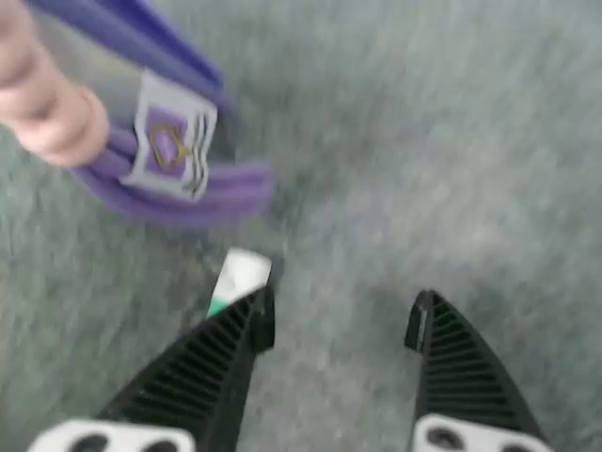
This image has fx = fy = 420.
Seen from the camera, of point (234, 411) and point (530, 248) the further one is point (530, 248).
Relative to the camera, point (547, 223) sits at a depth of 7.4 inches.
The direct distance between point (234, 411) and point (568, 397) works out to 5.4 inches.
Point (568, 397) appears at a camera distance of 6.4 inches.
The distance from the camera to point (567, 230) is 7.4 inches.
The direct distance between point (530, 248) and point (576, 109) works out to 3.1 inches.
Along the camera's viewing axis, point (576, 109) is 8.2 inches out.
